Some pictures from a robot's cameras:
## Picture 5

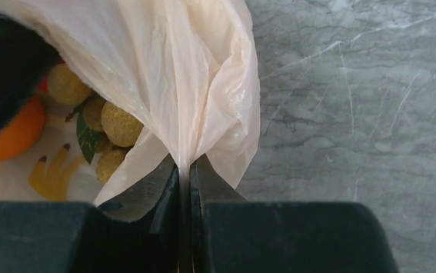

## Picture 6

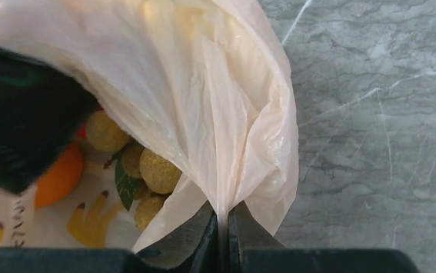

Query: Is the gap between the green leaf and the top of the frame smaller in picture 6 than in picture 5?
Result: no
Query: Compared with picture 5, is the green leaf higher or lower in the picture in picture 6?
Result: lower
